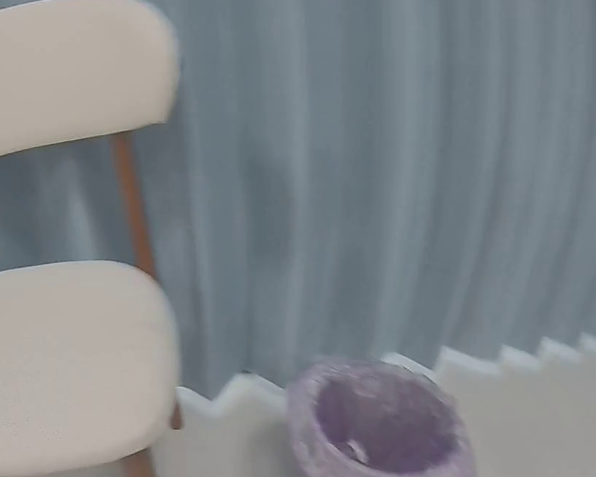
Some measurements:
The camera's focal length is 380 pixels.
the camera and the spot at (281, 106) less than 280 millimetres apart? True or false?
false
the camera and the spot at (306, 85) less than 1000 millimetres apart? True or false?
true
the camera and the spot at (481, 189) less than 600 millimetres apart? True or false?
false
